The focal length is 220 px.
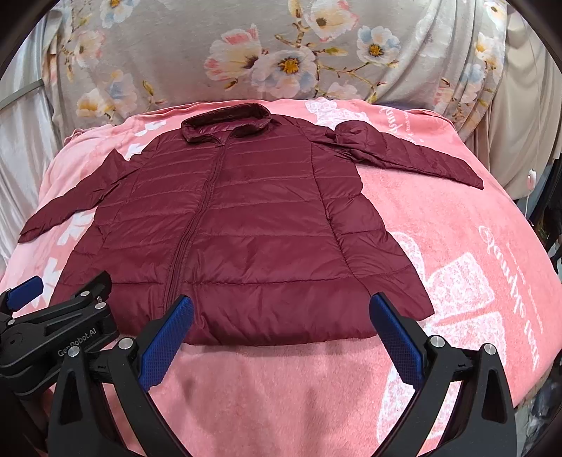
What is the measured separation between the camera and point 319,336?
0.173m

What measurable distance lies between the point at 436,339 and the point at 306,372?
137mm

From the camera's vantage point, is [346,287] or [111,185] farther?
[111,185]

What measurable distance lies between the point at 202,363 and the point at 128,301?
0.321 ft

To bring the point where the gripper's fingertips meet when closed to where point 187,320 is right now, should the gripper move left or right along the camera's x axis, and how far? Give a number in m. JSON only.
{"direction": "left", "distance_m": 0.051}

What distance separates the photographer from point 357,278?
20.7 cm

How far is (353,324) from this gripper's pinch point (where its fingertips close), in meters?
0.086

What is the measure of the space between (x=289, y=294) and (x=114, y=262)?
22.2cm

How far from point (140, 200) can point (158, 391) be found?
0.991 ft

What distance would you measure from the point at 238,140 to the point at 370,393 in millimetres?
506

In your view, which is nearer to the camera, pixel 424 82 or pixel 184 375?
pixel 184 375

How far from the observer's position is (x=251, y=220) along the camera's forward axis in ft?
0.864

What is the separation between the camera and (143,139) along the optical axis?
0.527 metres

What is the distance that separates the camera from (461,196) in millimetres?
346

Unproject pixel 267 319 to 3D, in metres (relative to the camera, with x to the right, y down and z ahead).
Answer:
(-0.013, 0.071, 0.177)

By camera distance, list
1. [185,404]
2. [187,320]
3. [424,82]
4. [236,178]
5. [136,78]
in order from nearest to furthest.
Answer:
[187,320]
[185,404]
[236,178]
[136,78]
[424,82]

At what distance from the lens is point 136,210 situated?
29.5 centimetres

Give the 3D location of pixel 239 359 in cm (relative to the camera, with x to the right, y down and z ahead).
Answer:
(-4.0, 11.3, 17.4)

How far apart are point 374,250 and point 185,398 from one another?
0.252 metres

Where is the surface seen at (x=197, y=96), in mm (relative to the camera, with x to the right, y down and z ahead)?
(-281, -461, 569)

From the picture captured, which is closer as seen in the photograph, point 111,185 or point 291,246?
point 291,246

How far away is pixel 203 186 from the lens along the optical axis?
0.338m

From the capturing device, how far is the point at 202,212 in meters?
0.284

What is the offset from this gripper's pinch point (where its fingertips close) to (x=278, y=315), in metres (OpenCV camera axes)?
(-0.005, 0.032, 0.049)

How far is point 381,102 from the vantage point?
24.47 inches

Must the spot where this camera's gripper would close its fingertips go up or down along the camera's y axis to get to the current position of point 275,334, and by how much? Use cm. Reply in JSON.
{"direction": "down", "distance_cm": 4.7}

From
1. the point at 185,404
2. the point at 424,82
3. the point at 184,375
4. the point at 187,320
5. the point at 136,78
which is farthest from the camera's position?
the point at 424,82
